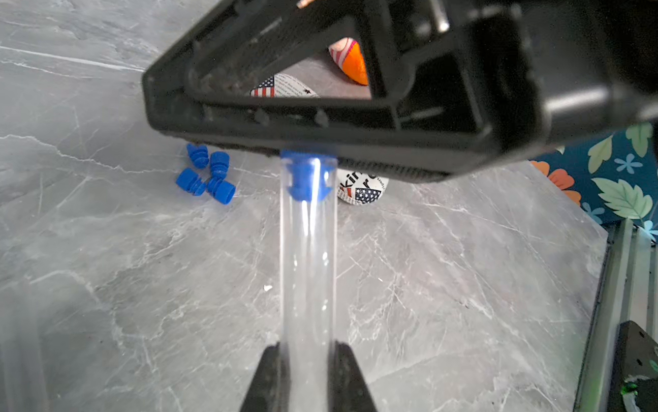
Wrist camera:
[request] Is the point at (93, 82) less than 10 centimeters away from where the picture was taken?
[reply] Nope
